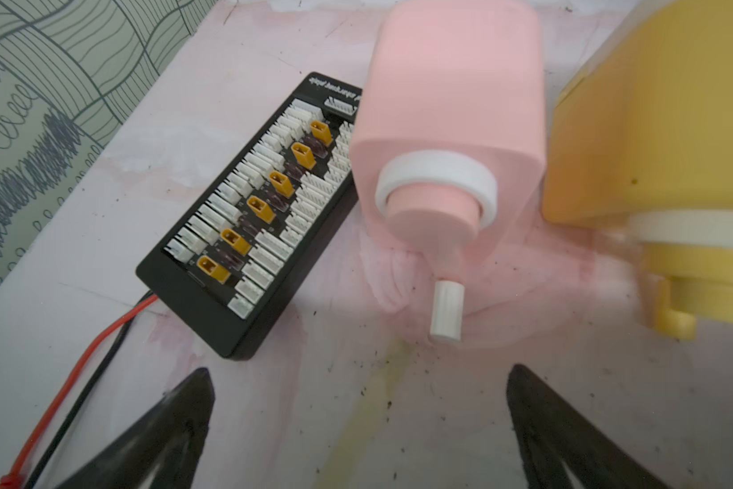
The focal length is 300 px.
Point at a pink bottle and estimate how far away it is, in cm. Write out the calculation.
Location: (452, 107)
Opposite edges: (352, 167), (544, 167)
Span in the image = 544 - 352 = 192 px
Physical span: about 5.1 cm
Distance = focal length * physical span / span in the image = 300 * 5.1 / 192 = 8.0 cm
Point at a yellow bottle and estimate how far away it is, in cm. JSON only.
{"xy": [678, 140], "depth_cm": 7.1}
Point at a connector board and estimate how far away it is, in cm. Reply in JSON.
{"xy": [236, 213], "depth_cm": 14.7}
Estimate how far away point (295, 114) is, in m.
0.174
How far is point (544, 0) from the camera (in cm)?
21.6
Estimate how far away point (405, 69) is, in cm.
8.9
